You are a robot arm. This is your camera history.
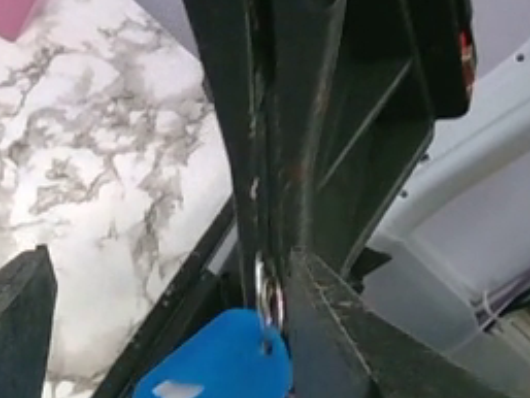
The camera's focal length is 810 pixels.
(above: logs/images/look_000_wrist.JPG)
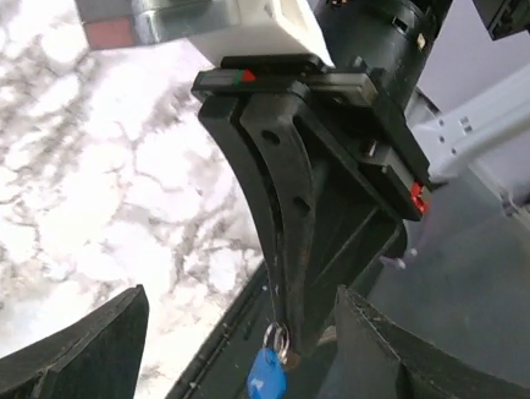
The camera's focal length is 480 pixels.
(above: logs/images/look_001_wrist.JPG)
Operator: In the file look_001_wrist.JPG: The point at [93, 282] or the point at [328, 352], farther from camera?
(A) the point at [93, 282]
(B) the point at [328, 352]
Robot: (B) the point at [328, 352]
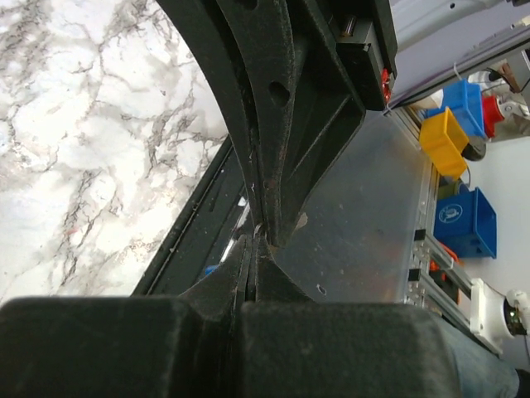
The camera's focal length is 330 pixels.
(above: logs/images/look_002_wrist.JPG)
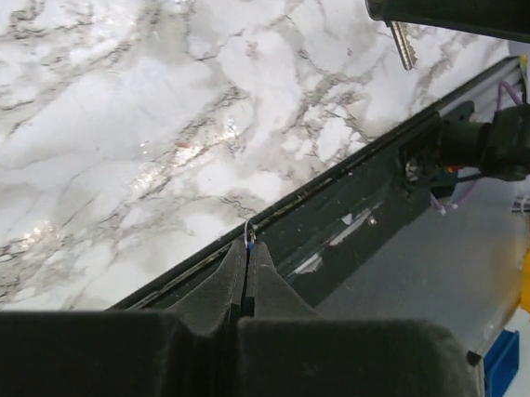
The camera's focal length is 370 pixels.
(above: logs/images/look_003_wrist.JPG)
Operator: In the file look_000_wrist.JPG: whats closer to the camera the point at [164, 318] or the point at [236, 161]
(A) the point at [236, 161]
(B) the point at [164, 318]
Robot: (A) the point at [236, 161]
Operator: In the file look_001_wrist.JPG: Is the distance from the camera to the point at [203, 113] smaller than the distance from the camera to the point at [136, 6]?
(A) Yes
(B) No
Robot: (B) No
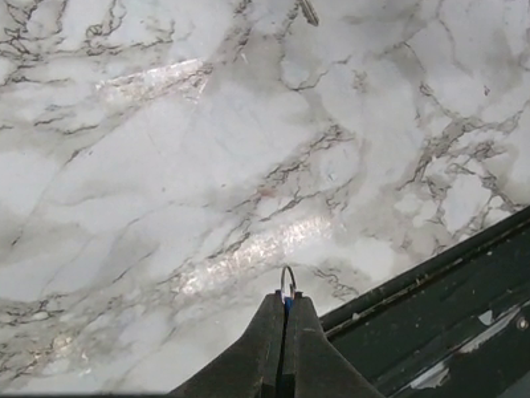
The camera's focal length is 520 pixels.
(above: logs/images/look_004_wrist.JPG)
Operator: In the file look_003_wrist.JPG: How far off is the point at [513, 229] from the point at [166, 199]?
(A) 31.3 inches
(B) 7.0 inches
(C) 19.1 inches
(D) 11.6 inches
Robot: (A) 31.3 inches
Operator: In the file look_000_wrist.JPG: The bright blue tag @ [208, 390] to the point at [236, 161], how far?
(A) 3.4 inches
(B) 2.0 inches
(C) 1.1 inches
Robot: (B) 2.0 inches
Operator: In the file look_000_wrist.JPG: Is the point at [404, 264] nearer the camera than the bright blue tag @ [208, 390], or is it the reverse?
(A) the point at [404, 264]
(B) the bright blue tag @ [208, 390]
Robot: (B) the bright blue tag @ [208, 390]
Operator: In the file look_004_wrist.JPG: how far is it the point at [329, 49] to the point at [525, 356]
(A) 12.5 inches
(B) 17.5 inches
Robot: (A) 12.5 inches
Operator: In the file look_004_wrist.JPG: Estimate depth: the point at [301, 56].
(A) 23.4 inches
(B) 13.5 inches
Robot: (B) 13.5 inches
